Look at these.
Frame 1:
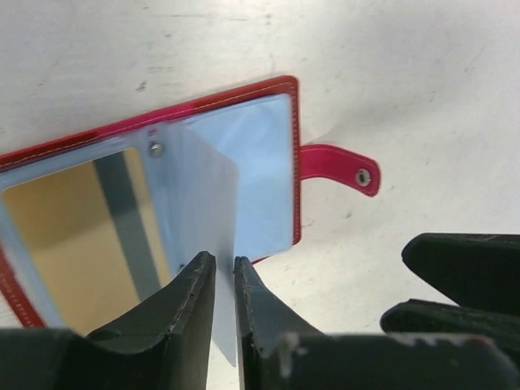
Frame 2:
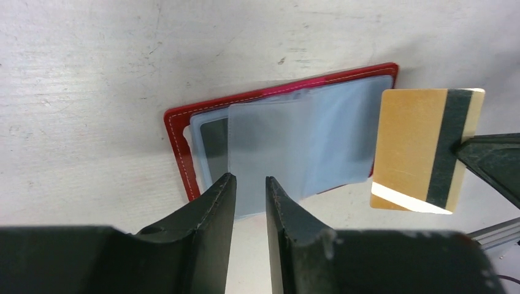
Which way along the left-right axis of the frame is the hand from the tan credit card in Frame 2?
left
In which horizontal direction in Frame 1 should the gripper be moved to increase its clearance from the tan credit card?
right
